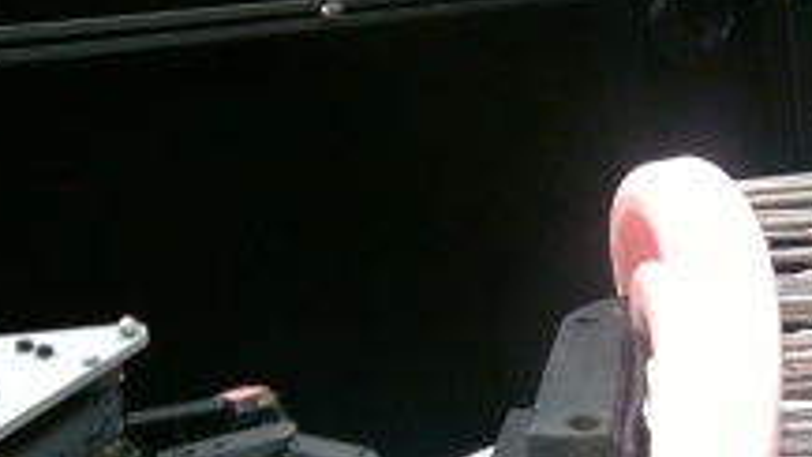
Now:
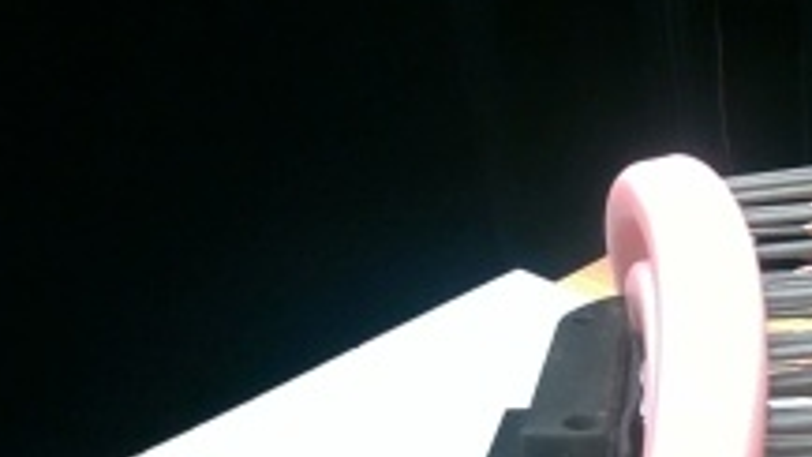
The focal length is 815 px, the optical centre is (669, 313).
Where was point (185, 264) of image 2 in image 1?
[393, 364]
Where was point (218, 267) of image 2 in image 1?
[418, 368]
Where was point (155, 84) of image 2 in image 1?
[388, 217]
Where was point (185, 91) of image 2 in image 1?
[409, 223]
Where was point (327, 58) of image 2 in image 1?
[518, 197]
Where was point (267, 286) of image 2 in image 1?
[454, 387]
